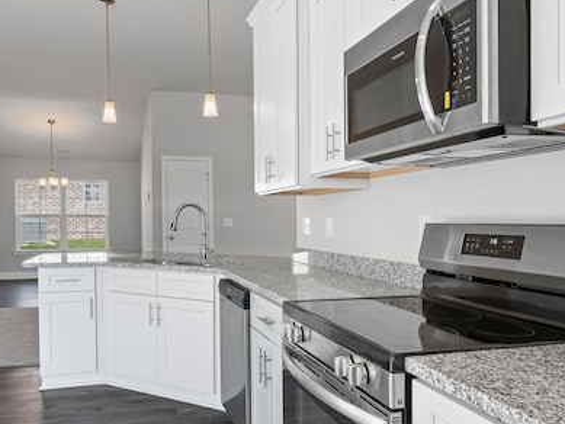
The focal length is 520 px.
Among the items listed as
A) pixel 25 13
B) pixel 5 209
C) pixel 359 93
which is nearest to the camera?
pixel 359 93

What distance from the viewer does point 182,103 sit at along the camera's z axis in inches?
275

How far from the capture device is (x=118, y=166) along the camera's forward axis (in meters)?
10.5

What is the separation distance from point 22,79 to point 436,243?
633 centimetres

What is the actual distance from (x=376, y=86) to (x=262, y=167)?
144 centimetres

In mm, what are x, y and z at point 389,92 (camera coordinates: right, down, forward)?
(344, -386, 1684)

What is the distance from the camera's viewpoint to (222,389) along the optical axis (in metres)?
2.93

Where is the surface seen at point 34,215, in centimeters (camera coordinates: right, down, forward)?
(-496, 7, 1012)

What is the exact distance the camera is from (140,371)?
133 inches

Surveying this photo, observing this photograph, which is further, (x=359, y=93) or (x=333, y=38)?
(x=333, y=38)

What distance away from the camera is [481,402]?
0.90 m

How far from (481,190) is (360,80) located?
22.4 inches

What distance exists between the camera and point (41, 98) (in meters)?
7.35

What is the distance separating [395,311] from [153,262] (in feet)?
7.00

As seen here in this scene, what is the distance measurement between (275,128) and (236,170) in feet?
14.1

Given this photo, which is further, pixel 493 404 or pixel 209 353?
pixel 209 353

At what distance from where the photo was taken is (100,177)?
409 inches

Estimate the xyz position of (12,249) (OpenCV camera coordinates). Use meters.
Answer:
(-5.27, 0.72, 9.88)

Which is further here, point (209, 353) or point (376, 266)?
point (209, 353)

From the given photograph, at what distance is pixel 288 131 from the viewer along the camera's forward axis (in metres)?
2.72

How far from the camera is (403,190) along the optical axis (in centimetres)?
231

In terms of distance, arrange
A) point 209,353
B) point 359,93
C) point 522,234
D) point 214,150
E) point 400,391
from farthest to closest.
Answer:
point 214,150
point 209,353
point 359,93
point 522,234
point 400,391

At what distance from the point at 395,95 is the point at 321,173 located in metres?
0.85
